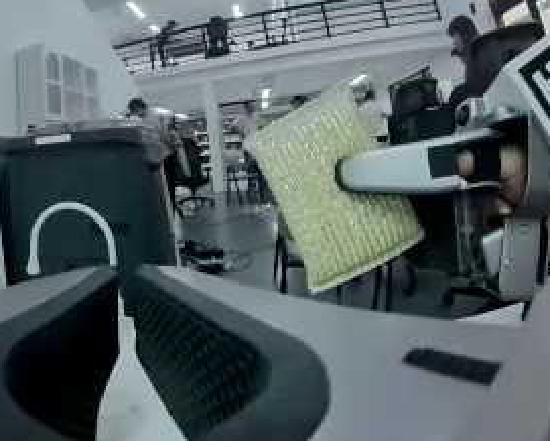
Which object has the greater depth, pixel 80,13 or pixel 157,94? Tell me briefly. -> That would be pixel 157,94.
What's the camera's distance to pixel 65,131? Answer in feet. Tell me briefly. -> 2.5 feet from the camera.
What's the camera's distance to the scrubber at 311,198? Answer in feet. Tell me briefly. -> Looks like 0.8 feet.
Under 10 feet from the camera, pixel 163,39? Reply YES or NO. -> NO.
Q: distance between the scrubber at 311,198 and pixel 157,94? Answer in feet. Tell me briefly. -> Best guess: 21.5 feet.
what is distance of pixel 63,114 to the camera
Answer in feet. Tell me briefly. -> 6.5 feet or so.
